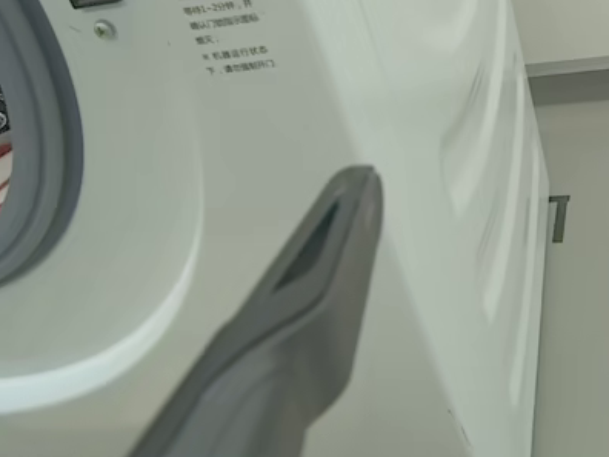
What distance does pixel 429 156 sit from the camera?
423 mm

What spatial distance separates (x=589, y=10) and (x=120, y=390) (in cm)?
69.5

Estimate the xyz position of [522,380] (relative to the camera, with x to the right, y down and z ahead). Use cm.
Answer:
(17.2, 12.4, 60.5)

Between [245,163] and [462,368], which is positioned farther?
[462,368]

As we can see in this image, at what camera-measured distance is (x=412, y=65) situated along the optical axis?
16.14 inches

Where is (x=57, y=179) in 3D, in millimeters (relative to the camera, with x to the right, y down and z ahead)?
(-119, -26, 413)

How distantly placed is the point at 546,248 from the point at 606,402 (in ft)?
0.717

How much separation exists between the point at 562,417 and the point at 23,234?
44.1 cm

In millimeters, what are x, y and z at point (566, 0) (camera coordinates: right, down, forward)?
(312, -282, 875)

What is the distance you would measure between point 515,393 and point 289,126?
34.2 cm

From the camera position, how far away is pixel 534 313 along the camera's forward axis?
0.683m

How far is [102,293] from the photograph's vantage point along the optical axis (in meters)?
0.464

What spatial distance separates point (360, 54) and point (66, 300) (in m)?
0.239

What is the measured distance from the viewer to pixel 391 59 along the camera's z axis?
375mm

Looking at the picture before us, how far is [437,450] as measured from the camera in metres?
0.458

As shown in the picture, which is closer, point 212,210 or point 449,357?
point 212,210

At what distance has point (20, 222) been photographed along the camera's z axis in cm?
43.9

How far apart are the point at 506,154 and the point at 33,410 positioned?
39.5 centimetres

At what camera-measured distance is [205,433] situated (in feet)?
0.246

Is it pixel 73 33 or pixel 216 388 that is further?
pixel 73 33

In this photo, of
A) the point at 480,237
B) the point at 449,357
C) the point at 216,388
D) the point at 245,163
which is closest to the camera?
the point at 216,388

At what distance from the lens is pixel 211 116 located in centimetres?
33.7

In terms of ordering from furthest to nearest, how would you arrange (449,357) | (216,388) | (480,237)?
(480,237) → (449,357) → (216,388)
